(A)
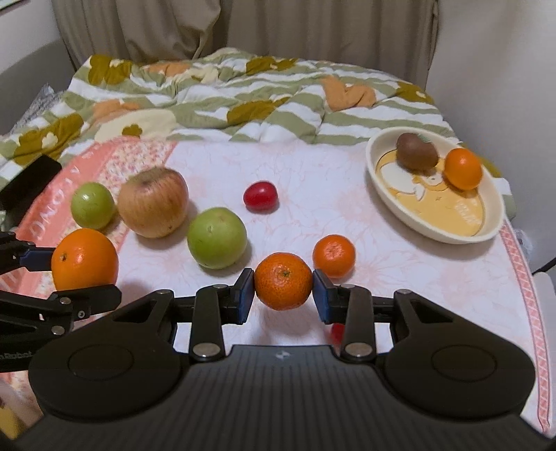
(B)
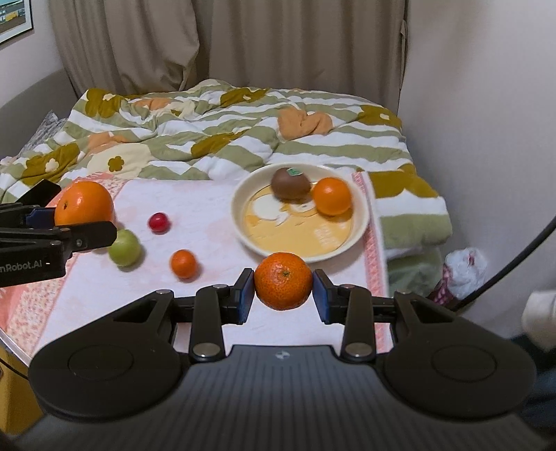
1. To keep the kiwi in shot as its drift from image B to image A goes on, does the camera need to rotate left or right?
Right.
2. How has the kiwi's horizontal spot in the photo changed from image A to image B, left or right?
Left.
